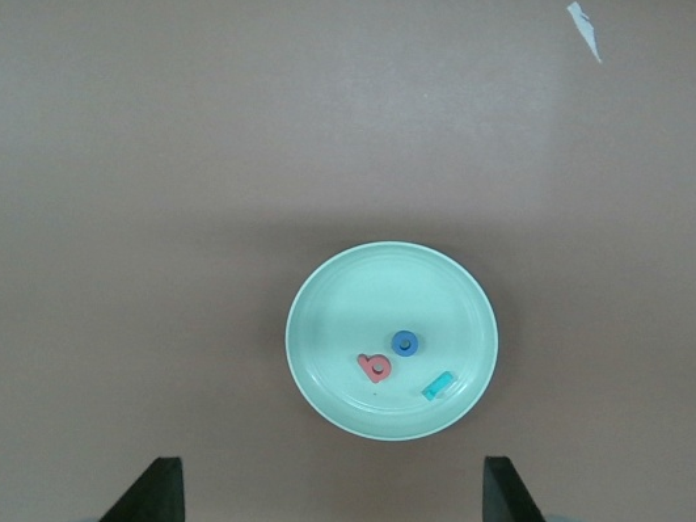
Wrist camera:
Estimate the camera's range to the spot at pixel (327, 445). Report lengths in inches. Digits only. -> 20.7
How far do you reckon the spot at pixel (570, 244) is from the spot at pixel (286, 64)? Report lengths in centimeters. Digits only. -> 30.4
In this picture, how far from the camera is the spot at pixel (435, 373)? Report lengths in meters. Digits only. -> 0.492
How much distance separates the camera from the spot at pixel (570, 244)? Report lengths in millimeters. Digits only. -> 459
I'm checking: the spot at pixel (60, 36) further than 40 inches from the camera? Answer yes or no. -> no
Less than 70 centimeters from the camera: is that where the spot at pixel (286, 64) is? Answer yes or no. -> yes
